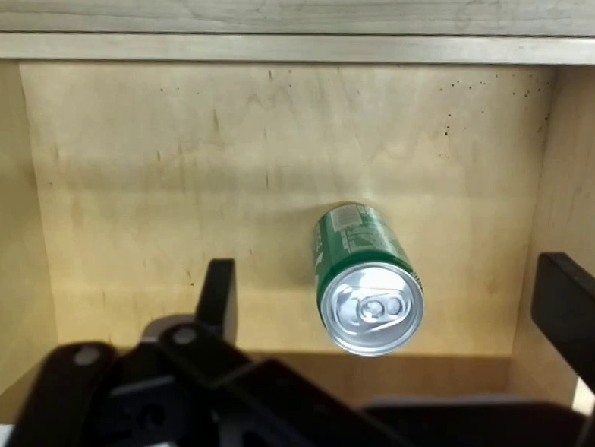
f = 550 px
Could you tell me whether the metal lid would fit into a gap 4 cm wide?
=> No.
